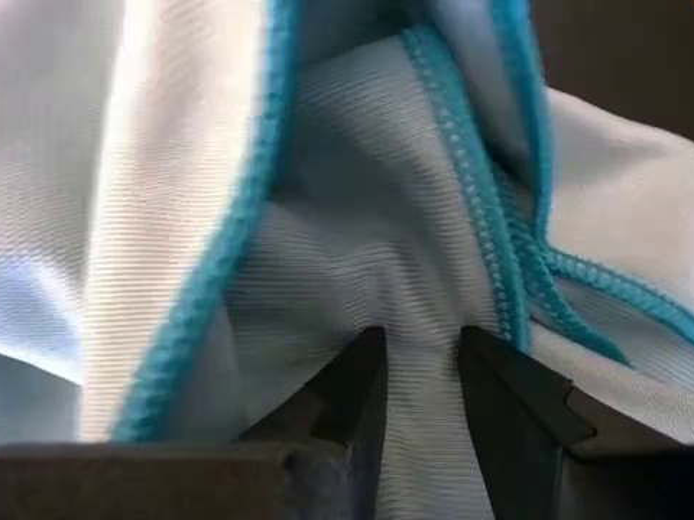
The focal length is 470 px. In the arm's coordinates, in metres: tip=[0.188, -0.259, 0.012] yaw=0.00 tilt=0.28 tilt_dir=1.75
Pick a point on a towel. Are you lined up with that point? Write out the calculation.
Towel: at (414, 309)
Spot straight below the gripper: (424, 346)
Offset right in the image ~ -0.002 m
Offset up in the image ~ 0.009 m
Image right, in the arm's axes = (cos(yaw), sin(yaw)) = (cos(0.00), sin(0.00)) = (1.000, 0.000)
Image up, in the arm's axes = (-sin(yaw), cos(yaw)) = (0.000, 1.000)
Move = offset right * image right + offset up * image up = -0.002 * (1.000, 0.000) + 0.009 * (0.000, 1.000) = (-0.002, 0.009) m
Target = tip + move = (0.188, -0.259) + (-0.002, 0.009) = (0.186, -0.250) m
Distance to move = sqrt((-0.002)**2 + 0.009**2) = 0.009 m
Lined up (within 0.02 m)? 0.009 < 0.02, so yes
